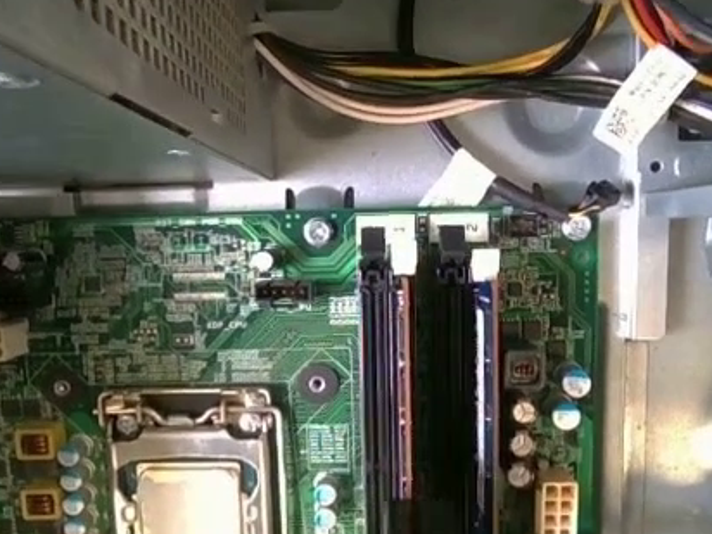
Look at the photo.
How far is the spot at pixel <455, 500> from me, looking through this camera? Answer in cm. 17.5cm
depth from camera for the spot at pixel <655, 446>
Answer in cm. 21.2cm
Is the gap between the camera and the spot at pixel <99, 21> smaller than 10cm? yep
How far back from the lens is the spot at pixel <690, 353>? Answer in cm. 21.0cm
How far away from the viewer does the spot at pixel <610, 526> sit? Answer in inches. 8.2in
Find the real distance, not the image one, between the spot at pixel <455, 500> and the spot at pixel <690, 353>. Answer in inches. 3.6in
